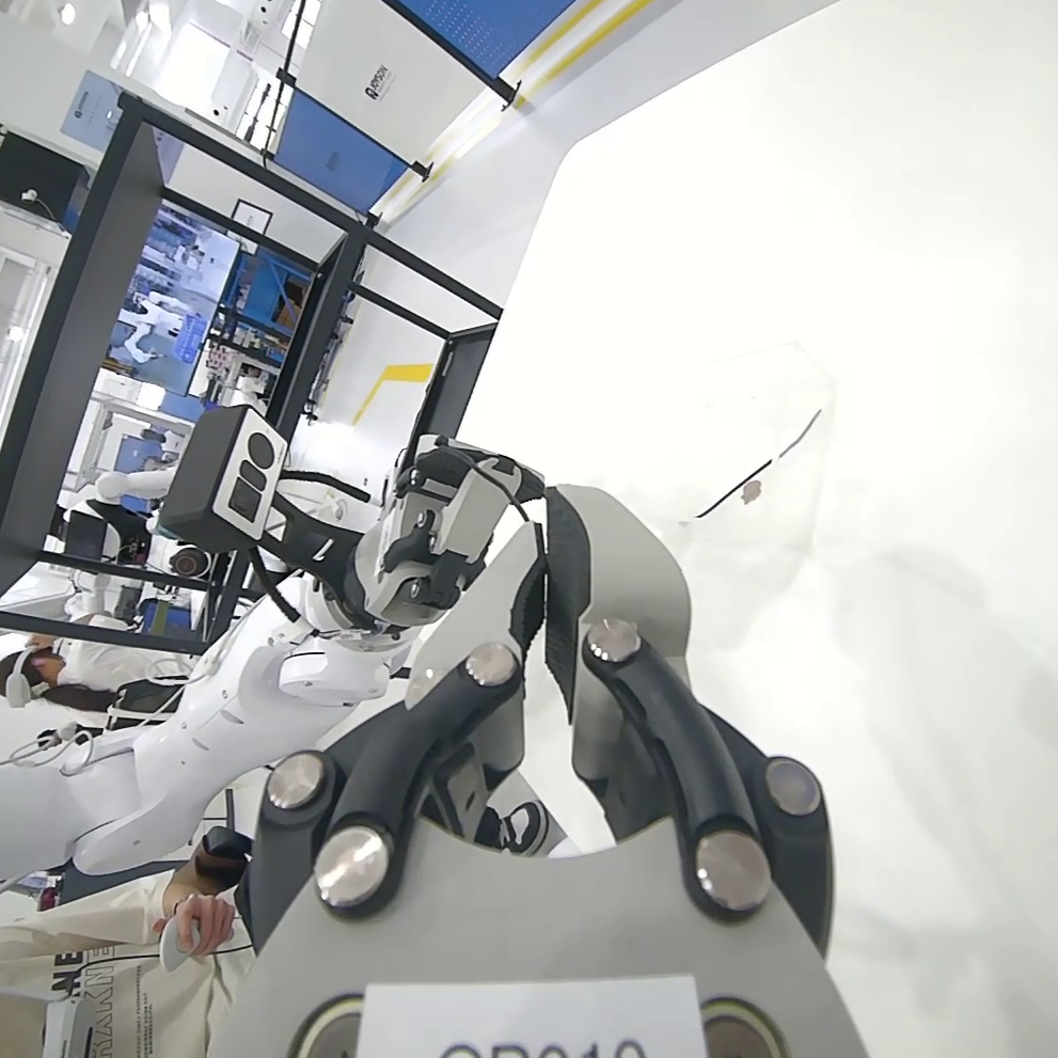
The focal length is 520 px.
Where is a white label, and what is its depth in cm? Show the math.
Pixel: (584, 1016)
Endpoints: (364, 1016), (699, 1016)
Size in pixels = 699 - 364 = 335 px
True size ≈ 3.2 cm
Distance = focal length × true size / size in pixels = 520 × 3.2 / 335 = 5.0 cm
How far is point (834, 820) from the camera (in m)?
0.217
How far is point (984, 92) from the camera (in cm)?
25.0
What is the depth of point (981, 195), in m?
0.240
